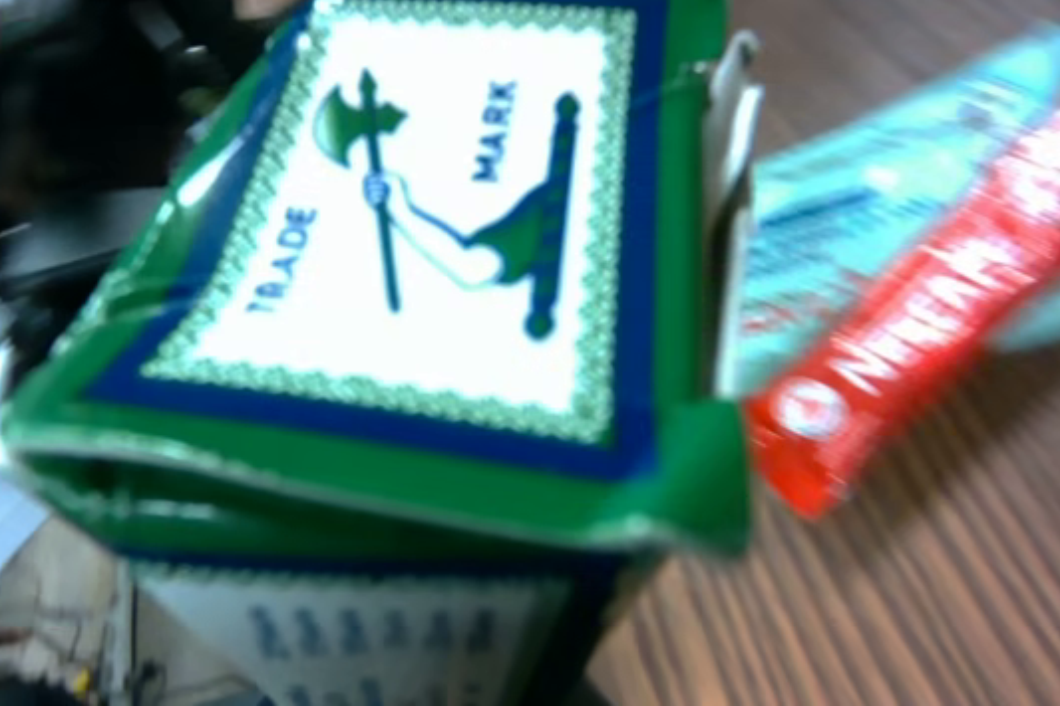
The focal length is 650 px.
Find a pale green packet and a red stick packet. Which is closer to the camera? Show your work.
Pale green packet: pixel (856, 189), depth ~ 17.9 cm
Red stick packet: pixel (887, 360), depth ~ 15.9 cm
Compare the depths: 15.9 < 17.9
Closer to the camera: red stick packet
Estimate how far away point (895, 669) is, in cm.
17.1
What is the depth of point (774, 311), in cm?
18.5
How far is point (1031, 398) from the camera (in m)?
0.165
